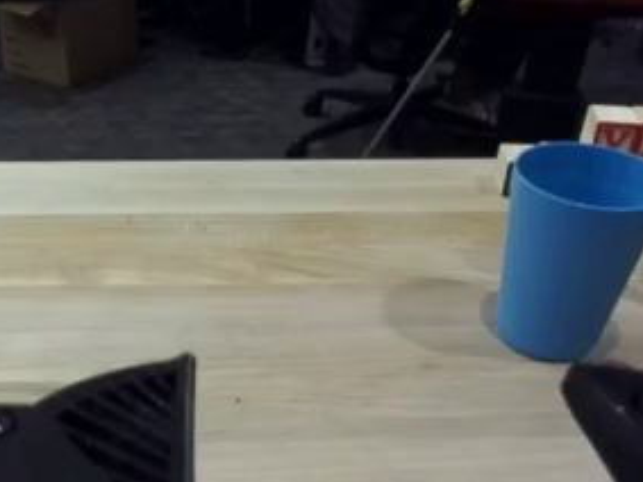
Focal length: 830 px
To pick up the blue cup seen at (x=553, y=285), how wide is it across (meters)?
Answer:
approximately 0.066 meters
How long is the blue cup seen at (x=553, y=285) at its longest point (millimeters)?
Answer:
approximately 120 millimeters
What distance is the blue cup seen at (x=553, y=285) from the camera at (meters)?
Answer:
approximately 0.429 meters
